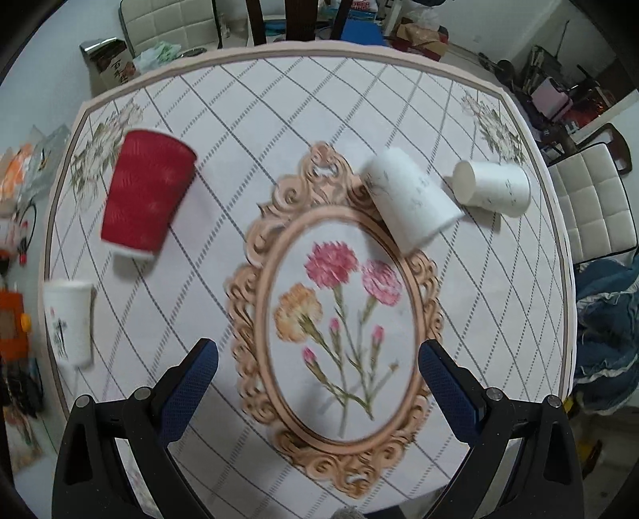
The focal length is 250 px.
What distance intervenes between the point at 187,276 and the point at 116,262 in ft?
0.34

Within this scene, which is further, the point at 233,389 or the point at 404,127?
the point at 404,127

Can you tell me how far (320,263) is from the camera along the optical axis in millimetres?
236

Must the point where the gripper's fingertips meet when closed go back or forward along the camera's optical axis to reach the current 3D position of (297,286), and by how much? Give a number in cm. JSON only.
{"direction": "forward", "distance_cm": 10.1}

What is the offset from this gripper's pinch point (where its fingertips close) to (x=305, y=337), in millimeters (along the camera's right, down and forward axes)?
(-13, 26, 96)

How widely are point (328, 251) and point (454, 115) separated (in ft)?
1.02

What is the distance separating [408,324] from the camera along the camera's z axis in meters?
0.24

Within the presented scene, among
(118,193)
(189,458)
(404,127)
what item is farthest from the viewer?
(404,127)

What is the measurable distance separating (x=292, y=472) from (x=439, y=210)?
0.985 ft

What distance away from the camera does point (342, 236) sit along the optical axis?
241mm

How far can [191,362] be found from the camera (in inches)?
3.50

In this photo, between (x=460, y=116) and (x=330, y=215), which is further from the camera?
(x=460, y=116)

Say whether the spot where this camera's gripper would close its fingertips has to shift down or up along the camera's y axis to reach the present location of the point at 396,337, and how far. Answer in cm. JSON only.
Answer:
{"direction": "down", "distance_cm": 3.1}

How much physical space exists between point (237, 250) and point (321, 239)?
0.08m

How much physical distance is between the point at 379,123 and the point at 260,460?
420mm

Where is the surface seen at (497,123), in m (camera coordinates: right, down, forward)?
(0.336, -0.275, 0.305)

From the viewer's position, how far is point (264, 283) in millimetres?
228

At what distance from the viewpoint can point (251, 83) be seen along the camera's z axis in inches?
10.16

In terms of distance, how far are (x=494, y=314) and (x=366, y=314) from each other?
0.18m

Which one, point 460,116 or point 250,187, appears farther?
point 460,116

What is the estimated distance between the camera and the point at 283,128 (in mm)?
252

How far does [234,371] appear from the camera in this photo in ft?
0.70

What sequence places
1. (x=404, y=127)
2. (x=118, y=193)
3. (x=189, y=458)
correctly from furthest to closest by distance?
(x=404, y=127) → (x=189, y=458) → (x=118, y=193)

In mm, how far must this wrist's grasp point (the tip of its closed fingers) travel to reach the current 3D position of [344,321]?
105

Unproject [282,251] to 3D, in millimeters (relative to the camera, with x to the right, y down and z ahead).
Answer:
(-34, -18, 233)

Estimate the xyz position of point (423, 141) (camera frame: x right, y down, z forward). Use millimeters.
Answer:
(138, -170, 270)

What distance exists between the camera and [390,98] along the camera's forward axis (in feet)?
0.91
